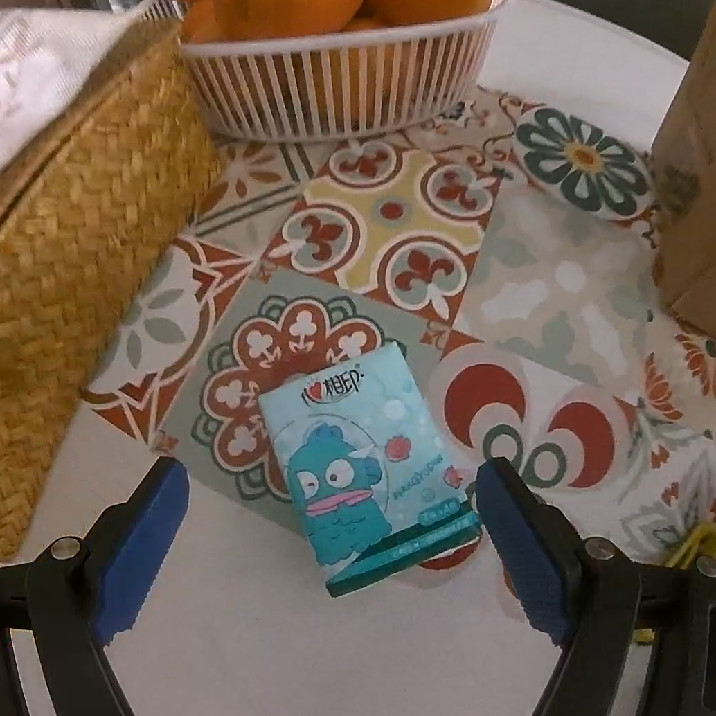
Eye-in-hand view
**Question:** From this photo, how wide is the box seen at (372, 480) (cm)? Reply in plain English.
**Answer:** The estimated width of the box seen at (372, 480) is 5.0 cm.

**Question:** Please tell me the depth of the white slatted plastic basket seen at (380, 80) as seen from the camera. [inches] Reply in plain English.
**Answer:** The white slatted plastic basket seen at (380, 80) has a depth from the camera of 7.1 in.

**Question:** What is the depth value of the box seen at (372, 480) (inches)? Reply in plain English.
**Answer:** The estimated depth of the box seen at (372, 480) from the camera is 4.9 in.

